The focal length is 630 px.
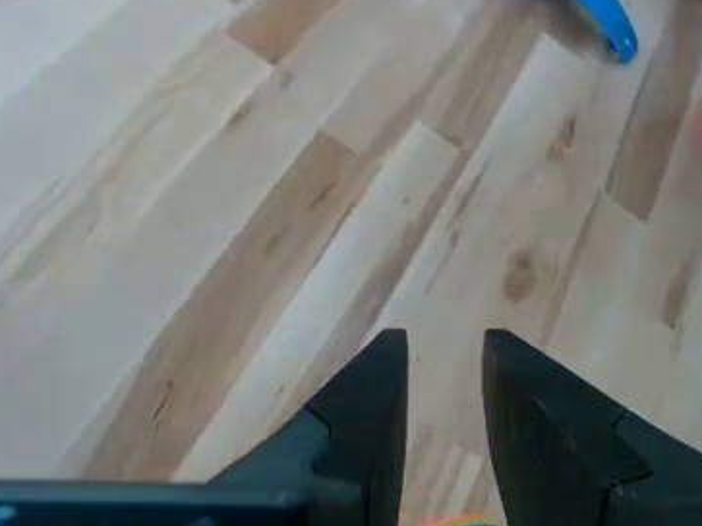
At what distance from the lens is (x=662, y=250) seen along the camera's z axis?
16.68 inches

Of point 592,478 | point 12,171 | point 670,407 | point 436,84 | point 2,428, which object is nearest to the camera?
point 592,478

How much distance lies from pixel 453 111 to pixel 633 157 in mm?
146

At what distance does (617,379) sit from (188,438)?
25.1cm

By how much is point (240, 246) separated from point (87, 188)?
0.081m

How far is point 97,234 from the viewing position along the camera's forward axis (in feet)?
1.044

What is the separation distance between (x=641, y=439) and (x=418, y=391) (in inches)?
10.84

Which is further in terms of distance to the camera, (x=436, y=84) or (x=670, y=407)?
(x=436, y=84)

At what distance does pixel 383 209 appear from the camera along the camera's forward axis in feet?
1.216

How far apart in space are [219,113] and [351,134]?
0.078 metres

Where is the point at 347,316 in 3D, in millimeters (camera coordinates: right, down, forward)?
(-1, 28, 341)

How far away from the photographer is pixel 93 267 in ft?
1.023

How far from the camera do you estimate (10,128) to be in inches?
12.78

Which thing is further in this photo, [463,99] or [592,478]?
[463,99]

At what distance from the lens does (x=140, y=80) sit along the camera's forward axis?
355 mm

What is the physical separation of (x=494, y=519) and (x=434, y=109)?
250mm

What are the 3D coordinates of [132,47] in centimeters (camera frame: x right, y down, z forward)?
(-12.3, -12.2, 36.0)

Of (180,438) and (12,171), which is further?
(12,171)

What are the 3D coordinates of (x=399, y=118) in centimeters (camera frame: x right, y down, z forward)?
(3.2, -9.2, 39.8)

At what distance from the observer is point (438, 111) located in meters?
0.410

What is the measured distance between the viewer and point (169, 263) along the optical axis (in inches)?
12.72

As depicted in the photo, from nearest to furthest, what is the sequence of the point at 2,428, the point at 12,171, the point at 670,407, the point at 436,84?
1. the point at 2,428
2. the point at 12,171
3. the point at 670,407
4. the point at 436,84

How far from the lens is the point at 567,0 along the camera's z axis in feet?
1.606
